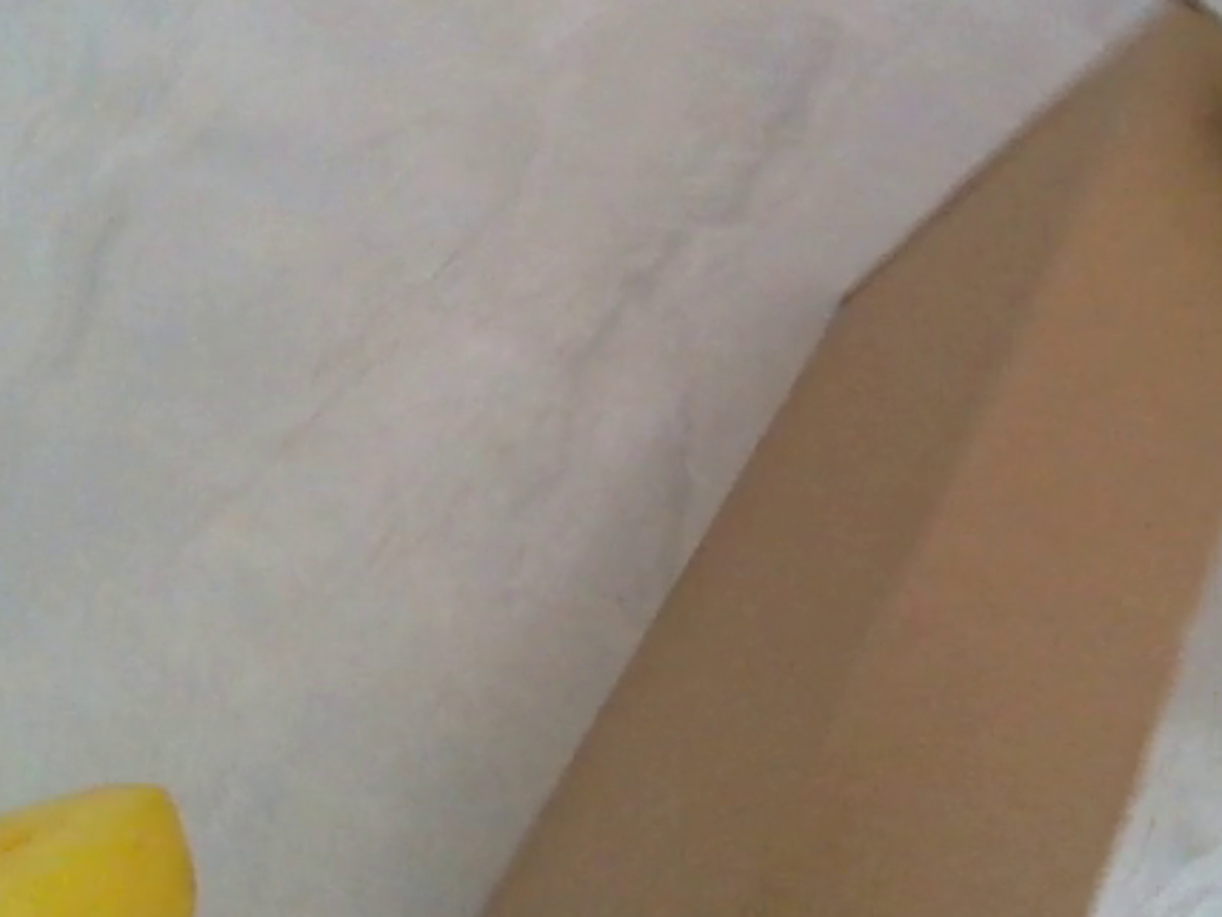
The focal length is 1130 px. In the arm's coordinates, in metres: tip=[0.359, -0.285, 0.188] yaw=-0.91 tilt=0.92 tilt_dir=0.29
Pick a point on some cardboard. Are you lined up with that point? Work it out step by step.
Cardboard: pixel (803, 875)
Spot straight below the gripper: (404, 859)
Offset right in the picture: about 0.023 m
Offset up in the picture: about -0.003 m
Picture right, in the arm's axes = (cos(yaw), sin(yaw)) = (cos(-0.91), sin(-0.91)) = (0.614, -0.790)
Picture up, in the arm's axes = (-sin(yaw), cos(yaw)) = (0.790, 0.614)
Move = offset right * picture right + offset up * picture up = 0.023 * (0.614, -0.790) + (-0.003) * (0.790, 0.614) = (0.012, -0.020) m
Goal = tip + move = (0.359, -0.285) + (0.012, -0.020) = (0.371, -0.305) m
Length of the move = sqrt(0.012^2 + (-0.020)^2) = 0.023 m
Lined up (within 0.02 m)? 0.023 >= 0.02, so no
